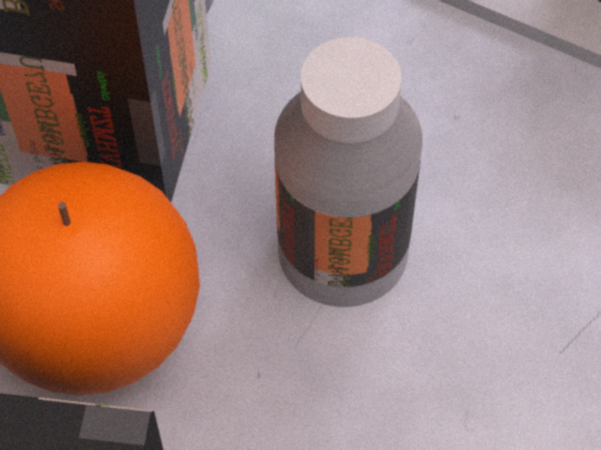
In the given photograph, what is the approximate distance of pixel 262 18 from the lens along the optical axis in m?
0.548

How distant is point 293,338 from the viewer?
18.67 inches

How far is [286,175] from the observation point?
42.7 centimetres

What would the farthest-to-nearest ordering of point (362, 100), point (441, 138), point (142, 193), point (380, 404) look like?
1. point (441, 138)
2. point (380, 404)
3. point (142, 193)
4. point (362, 100)

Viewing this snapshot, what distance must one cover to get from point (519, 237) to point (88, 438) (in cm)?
19.1

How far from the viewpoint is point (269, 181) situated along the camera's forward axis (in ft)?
1.667

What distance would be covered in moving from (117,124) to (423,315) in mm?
125

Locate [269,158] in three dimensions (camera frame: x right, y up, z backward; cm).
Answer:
(-1.2, 2.5, -51.3)

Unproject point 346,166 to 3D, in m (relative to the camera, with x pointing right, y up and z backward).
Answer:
(0.014, 0.018, -0.413)

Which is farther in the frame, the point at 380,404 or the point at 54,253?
the point at 380,404

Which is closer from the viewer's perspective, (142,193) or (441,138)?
(142,193)

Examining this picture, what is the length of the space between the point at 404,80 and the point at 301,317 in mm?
111

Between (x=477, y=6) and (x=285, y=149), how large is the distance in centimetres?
15.5

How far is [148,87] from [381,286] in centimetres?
10.8

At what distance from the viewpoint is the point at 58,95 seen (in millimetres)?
449

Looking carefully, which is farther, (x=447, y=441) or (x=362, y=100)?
(x=447, y=441)

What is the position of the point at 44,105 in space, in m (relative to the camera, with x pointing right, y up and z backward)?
(-0.086, 0.040, -0.456)

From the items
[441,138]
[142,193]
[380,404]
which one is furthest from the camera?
[441,138]

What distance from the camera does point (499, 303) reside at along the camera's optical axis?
481 millimetres

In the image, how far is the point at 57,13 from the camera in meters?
0.412

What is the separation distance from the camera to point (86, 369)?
421mm

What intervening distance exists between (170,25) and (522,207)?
14.7 centimetres

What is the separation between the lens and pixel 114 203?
423 millimetres
